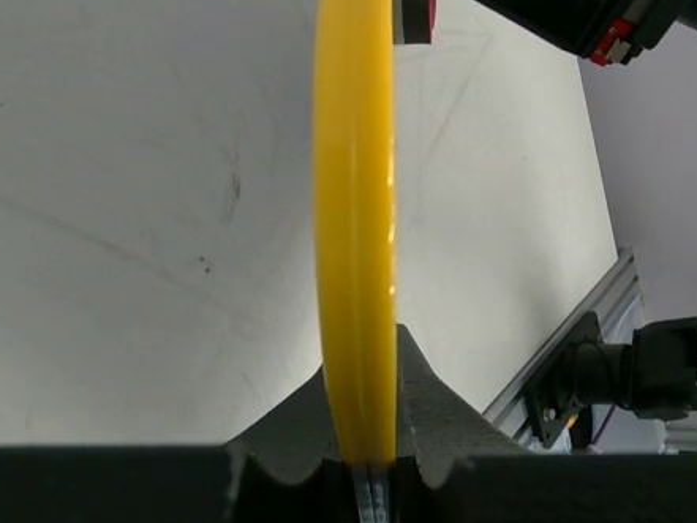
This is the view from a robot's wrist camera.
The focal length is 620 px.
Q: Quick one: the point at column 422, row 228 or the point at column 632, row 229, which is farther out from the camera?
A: point at column 632, row 229
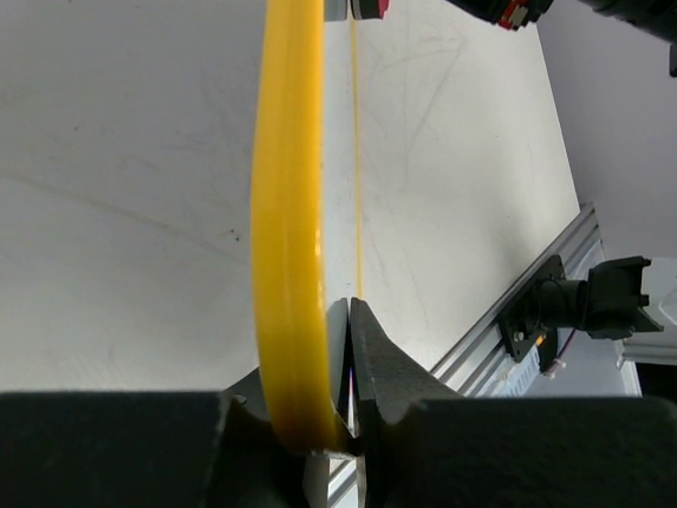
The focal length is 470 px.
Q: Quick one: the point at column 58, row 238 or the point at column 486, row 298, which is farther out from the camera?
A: point at column 486, row 298
